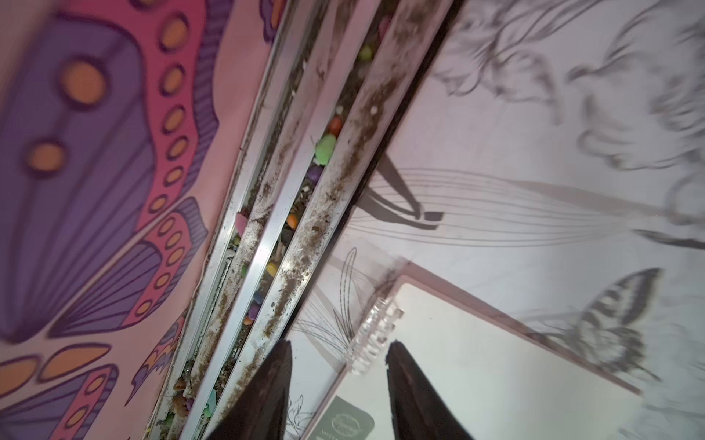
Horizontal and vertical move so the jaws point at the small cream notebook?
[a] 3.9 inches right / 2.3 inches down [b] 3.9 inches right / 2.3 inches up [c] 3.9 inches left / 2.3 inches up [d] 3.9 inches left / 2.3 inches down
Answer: a
